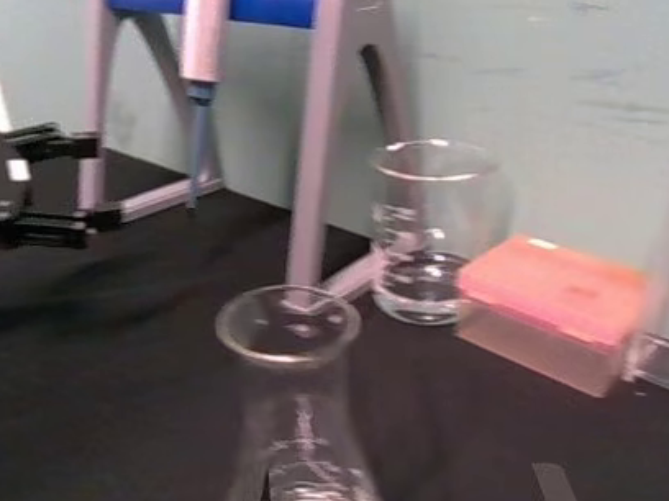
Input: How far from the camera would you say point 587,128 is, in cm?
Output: Approximately 44.5 cm
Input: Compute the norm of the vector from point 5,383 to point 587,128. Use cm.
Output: Approximately 42.8 cm
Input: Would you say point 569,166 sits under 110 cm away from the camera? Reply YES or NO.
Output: YES
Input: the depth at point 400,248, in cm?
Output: Approximately 45.8 cm
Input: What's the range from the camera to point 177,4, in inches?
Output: Approximately 20.9 in
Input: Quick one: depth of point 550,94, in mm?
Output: Approximately 455 mm
